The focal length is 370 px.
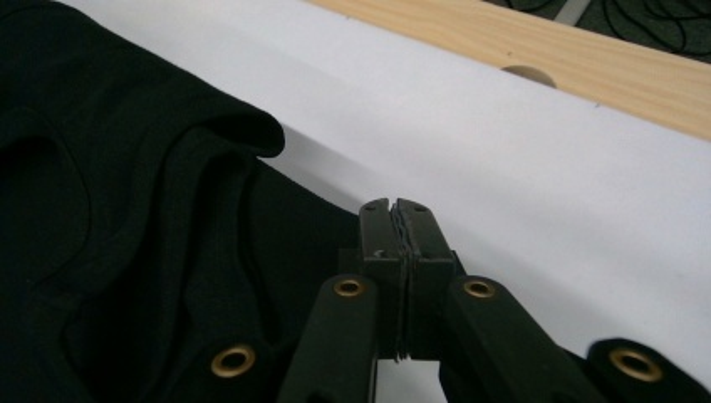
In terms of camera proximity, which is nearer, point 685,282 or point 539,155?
point 685,282

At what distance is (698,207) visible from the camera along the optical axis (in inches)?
7.46

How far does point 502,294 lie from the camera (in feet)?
0.221

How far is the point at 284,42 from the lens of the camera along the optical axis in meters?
0.297

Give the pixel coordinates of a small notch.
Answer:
(527, 76)

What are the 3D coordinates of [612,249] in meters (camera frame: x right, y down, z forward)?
(0.131, 0.024, 0.184)

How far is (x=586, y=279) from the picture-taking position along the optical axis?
0.585 feet

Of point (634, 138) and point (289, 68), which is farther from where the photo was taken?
point (289, 68)

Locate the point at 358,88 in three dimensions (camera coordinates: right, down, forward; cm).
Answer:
(0.2, -8.1, 26.2)

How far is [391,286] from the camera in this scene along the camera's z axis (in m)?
0.079

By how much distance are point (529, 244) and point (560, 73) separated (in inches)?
6.41

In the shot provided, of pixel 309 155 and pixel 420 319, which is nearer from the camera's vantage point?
pixel 420 319

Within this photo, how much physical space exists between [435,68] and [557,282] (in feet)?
0.545

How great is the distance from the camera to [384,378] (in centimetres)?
16.8

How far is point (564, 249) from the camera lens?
0.187 metres

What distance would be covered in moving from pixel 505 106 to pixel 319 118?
12.4 centimetres

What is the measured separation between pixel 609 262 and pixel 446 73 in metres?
0.158

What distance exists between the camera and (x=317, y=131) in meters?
0.246
